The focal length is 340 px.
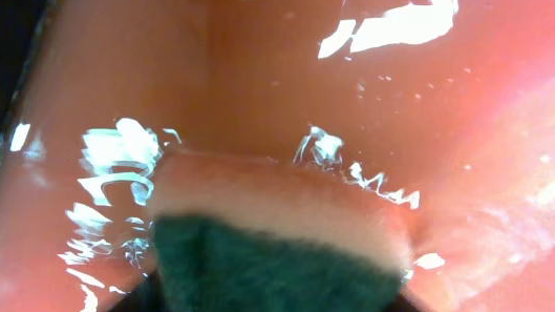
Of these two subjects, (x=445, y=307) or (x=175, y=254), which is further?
(x=445, y=307)

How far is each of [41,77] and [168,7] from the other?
2.8cm

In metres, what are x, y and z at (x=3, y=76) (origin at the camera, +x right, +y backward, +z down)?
(-0.050, -0.059, -0.014)

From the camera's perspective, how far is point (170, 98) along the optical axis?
0.068 metres

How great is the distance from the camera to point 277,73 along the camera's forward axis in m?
0.068

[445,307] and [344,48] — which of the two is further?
[445,307]

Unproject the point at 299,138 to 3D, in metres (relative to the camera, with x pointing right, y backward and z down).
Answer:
(0.005, -0.076, -0.004)

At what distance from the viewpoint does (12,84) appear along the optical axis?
6.2 centimetres

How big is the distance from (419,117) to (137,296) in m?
0.068

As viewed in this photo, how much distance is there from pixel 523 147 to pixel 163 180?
0.274ft

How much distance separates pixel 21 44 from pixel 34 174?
0.029 meters

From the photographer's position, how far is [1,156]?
0.069 m

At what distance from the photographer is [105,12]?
5.9cm

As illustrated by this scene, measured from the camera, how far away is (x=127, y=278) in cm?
8.9

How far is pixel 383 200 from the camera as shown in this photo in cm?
8.5

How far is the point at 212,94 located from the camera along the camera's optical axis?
0.069m
